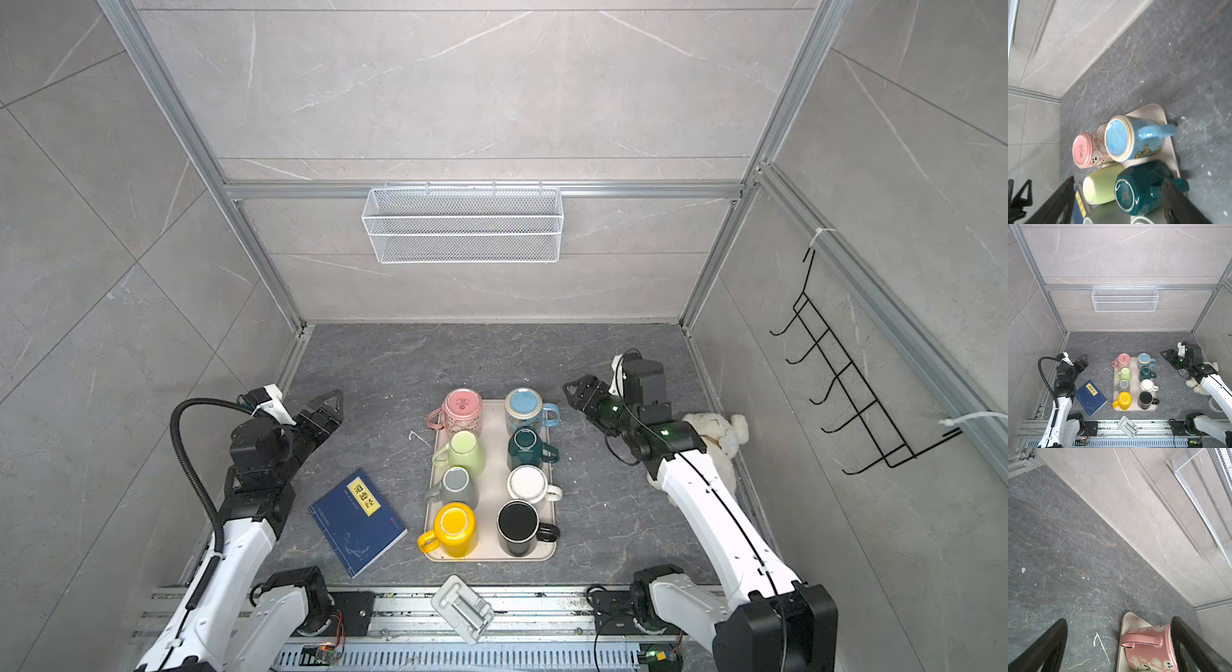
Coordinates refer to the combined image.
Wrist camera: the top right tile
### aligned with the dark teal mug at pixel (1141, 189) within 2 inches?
no

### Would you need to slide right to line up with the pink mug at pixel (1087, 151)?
no

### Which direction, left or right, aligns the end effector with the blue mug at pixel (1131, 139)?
right

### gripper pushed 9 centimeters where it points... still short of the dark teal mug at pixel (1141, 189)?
no

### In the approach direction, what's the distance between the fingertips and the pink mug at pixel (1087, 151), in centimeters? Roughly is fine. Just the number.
17

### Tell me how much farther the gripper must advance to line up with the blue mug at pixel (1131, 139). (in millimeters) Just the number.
115

